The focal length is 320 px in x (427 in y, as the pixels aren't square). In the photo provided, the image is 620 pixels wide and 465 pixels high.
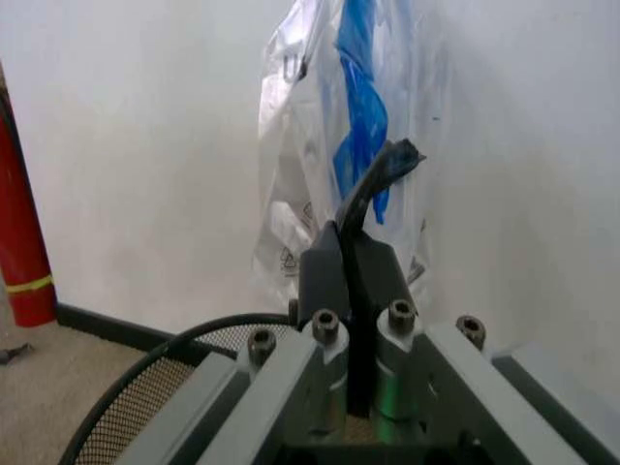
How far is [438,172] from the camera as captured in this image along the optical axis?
1.443 ft

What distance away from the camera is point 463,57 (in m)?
0.400

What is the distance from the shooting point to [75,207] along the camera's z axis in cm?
70.3

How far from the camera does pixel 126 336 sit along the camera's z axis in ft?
2.405

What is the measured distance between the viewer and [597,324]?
0.419m

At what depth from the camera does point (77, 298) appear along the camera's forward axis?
0.774 meters

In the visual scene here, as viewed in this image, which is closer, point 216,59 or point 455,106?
point 455,106

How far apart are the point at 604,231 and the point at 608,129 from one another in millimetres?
95

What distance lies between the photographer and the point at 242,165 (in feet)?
1.762

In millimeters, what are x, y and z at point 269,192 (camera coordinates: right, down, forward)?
(-54, -47, 475)

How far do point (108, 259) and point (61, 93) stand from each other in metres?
0.272

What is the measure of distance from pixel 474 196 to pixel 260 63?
1.139ft

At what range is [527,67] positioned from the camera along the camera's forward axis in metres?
0.381

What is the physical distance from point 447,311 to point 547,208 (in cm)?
16.8

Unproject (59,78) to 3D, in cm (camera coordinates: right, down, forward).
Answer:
(-49.9, -23.6, 63.3)

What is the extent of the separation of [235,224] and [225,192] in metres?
0.046

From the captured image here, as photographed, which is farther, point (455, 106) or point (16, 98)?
point (16, 98)

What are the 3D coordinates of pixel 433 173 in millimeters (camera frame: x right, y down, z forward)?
(179, -64, 441)

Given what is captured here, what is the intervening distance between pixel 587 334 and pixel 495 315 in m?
0.113

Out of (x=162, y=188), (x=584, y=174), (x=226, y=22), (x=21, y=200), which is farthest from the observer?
(x=21, y=200)

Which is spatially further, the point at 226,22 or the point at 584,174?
the point at 226,22

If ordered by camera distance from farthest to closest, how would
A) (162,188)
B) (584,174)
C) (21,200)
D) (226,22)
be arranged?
(21,200), (162,188), (226,22), (584,174)

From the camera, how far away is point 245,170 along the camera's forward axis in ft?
1.761
